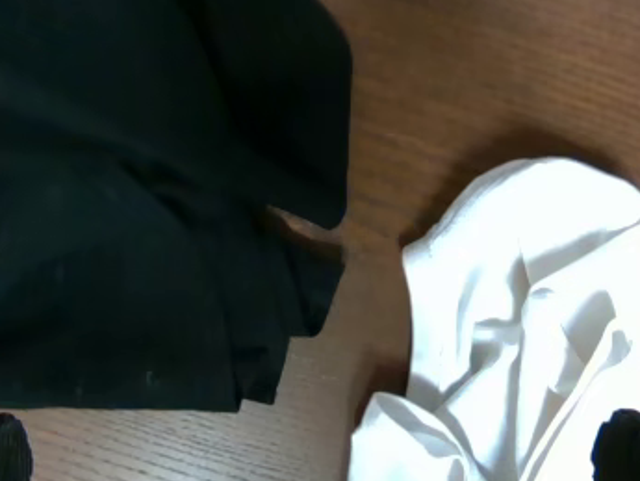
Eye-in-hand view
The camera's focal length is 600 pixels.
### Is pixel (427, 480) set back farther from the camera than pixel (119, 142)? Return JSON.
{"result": true}

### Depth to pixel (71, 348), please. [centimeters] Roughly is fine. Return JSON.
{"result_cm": 27}

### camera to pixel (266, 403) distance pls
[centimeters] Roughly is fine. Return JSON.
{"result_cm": 30}

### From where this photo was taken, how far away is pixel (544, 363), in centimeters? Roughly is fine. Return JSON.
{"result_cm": 30}

